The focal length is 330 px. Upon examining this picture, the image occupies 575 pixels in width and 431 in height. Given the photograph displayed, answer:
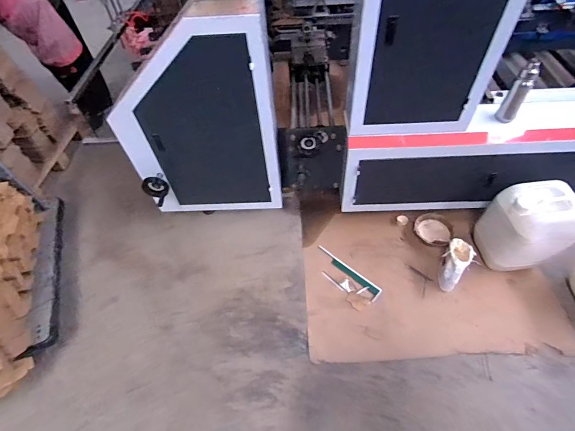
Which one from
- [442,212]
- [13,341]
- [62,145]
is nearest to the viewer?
[13,341]

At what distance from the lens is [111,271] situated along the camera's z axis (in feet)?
5.886

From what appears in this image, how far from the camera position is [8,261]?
4.680ft

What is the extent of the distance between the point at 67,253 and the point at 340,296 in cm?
145.0

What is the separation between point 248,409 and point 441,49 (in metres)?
1.608

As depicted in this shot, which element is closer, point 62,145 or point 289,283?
point 289,283

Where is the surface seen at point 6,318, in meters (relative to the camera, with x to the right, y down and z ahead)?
(-1.132, 0.415, 1.340)

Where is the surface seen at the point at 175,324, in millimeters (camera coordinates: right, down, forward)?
(-525, 512, 1545)

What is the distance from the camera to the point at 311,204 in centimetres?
201.0

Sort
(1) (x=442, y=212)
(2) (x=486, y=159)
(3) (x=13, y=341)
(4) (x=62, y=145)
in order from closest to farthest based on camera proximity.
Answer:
(3) (x=13, y=341) → (2) (x=486, y=159) → (1) (x=442, y=212) → (4) (x=62, y=145)

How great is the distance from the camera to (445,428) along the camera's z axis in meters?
1.310

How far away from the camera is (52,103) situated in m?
2.278

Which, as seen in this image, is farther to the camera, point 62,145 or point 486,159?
point 62,145

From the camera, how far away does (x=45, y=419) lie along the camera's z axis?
1366 mm

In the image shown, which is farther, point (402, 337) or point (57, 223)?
point (57, 223)

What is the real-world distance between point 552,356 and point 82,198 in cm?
262.7

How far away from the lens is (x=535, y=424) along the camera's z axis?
135.0cm

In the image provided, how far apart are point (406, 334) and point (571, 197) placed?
0.952 meters

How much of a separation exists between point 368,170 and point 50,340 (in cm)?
175.0

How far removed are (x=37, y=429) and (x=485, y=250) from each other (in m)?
2.218

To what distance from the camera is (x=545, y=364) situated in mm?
1458

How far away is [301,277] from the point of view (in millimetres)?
1743

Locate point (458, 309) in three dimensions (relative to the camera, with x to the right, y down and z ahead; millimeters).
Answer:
(854, 471, 1626)
